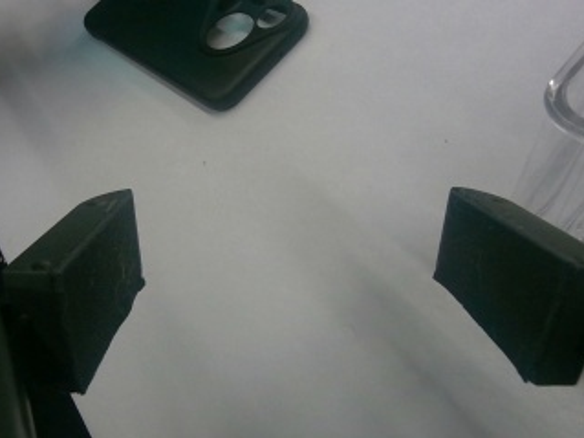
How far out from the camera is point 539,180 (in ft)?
0.51

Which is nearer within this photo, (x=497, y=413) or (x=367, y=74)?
(x=497, y=413)

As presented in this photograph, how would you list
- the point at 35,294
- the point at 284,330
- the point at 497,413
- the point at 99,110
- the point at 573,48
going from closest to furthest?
1. the point at 35,294
2. the point at 497,413
3. the point at 284,330
4. the point at 573,48
5. the point at 99,110

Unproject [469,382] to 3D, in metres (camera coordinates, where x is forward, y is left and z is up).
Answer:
(0.131, -0.056, -0.052)

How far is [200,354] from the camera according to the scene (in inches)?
6.16

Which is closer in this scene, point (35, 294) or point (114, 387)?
point (35, 294)

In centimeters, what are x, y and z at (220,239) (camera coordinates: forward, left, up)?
(17.8, 3.2, -0.9)

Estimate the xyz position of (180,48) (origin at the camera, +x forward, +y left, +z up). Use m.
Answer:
(0.229, 0.066, 0.100)

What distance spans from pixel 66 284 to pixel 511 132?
0.17m

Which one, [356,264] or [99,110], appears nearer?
[356,264]

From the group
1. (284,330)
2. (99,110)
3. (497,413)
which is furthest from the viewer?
(99,110)

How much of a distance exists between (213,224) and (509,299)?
5.12 inches

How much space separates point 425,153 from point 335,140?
0.04 m

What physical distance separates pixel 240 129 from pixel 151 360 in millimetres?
118

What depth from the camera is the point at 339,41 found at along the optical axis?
213mm

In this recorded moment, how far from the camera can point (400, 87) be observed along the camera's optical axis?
19.0 centimetres

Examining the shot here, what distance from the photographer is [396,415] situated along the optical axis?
0.13 meters

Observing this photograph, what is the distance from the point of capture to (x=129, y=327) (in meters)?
0.17

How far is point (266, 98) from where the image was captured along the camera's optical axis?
0.21 meters

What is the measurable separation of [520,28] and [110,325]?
20.7 cm

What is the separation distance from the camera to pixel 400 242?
157 mm

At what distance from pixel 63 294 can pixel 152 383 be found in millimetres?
108

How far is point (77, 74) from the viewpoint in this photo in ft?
0.87
